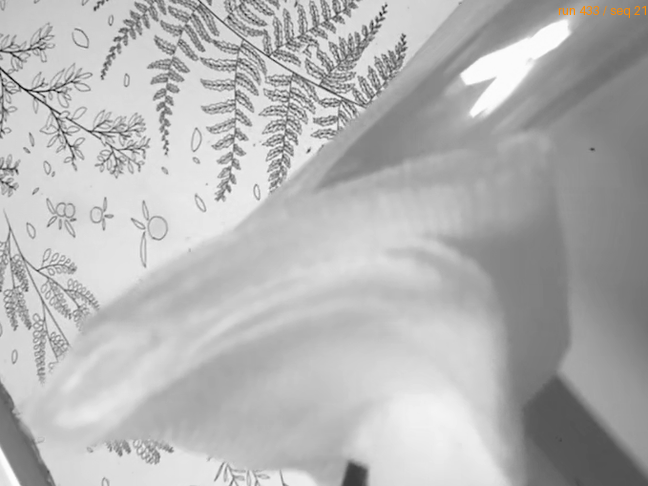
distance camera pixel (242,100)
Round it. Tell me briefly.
9 inches.
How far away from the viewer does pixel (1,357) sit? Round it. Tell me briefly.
I'd say 11 inches.
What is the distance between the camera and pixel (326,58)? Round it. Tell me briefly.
Estimated at 9 inches.
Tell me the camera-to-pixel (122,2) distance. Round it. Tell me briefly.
About 10 inches from the camera.
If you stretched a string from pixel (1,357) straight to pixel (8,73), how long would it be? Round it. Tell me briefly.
Roughly 4 inches in a straight line.
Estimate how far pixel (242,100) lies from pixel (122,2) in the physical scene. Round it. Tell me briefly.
Around 3 inches.
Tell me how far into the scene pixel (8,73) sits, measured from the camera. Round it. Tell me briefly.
The camera is 11 inches from pixel (8,73).
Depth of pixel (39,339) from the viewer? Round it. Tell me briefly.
Close to 10 inches.
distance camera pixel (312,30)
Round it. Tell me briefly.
The camera is 9 inches from pixel (312,30).
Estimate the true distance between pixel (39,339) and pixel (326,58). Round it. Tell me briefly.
I get 6 inches.
